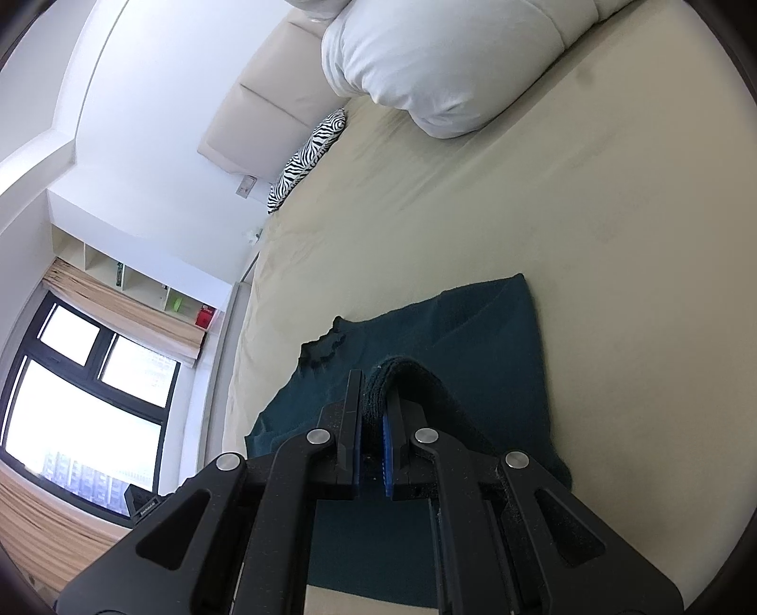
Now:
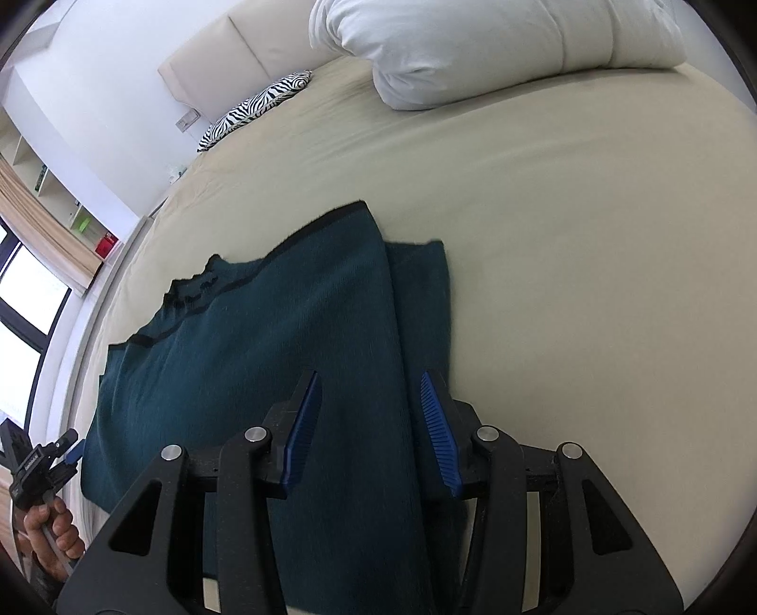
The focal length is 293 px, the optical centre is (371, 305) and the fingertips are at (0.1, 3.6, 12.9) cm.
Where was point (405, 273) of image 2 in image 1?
[499, 307]
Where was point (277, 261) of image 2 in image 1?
[397, 314]
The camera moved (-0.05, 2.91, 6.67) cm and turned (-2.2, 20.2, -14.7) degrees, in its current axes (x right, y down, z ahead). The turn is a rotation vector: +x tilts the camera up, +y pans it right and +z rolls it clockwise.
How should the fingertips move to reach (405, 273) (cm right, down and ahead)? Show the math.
In image 1: (499, 307)
Lens distortion: small
With the camera's turn undone = (499, 307) rotated by (2.2, -20.2, 14.7) degrees = (387, 313)
Parallax in y = 313 - 273 = 40 px
Pixels from centre = 313 - 305 = 8 px
Depth = (focal length * move down - pixels from centre * move ahead) / parallax = (293 * 2.91 - 8 * 6.67) / 40 = (852.63 - 53.36) / 40 = 799.27 / 40 = 20.0 cm
Right of the camera = (x - centre x) * depth / focal length = (405 - 371) * 20.0 / 293 = 2.3 cm
Down from the camera = (y - centre y) * depth / focal length = (273 - 305) * 20.0 / 293 = -2.2 cm
Offset = (right, down, depth) - fingertips = (2.3, -2.2, 20.0) - (0.1, 3.6, 12.9) = (2.2, -5.8, 7.1) cm
Between the fingers? no
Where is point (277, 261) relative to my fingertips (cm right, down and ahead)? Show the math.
In image 1: (397, 314)
Lens distortion: too large to triangulate
Depth by eye ~ 24.9 cm
Right of the camera ~ -8.4 cm
Down from the camera ~ -3.9 cm
Offset = (right, down, depth) - fingertips = (-8.4, -3.9, 24.9) - (0.1, 3.6, 12.9) = (-8.5, -7.5, 12.0) cm
Between the fingers? no
